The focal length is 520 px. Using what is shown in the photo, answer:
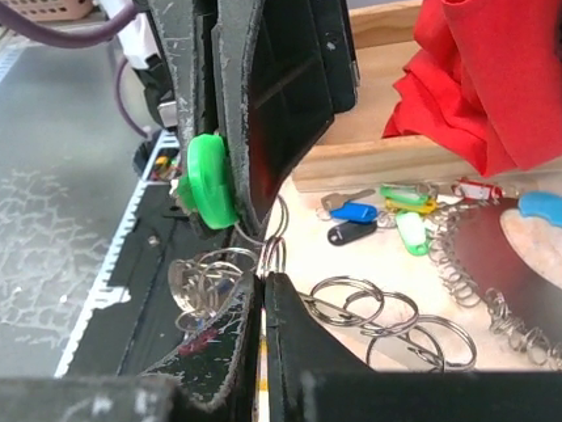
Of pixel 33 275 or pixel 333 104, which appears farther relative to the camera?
pixel 33 275

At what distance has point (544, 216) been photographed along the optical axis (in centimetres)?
44.3

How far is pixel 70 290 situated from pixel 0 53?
0.568 meters

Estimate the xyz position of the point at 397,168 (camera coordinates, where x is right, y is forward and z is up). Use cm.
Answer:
(11.0, 48.6, 4.0)

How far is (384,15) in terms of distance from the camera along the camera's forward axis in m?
0.604

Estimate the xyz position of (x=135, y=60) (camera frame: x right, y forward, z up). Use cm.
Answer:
(-13.2, 46.5, 13.6)

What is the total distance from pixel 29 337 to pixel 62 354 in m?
0.048

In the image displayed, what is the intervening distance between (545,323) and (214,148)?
361 mm

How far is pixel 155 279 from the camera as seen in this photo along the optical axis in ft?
1.651

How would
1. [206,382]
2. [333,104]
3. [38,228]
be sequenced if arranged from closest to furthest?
[206,382], [333,104], [38,228]

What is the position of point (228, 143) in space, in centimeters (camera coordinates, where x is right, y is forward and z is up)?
(-1.3, 12.7, 1.7)

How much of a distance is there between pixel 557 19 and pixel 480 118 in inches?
6.43

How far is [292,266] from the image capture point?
0.479 m

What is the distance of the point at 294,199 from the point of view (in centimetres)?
52.8

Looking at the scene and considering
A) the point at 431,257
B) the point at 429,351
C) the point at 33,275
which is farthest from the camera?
the point at 33,275

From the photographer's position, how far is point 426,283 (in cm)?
43.6

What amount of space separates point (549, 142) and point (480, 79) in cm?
8.9

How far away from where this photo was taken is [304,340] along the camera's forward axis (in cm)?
9.4

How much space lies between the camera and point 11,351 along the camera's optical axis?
492 mm

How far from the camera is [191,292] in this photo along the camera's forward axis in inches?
19.14

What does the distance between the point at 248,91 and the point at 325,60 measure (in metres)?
0.058

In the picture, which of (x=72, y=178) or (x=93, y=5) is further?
(x=93, y=5)

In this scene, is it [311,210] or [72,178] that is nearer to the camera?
[311,210]
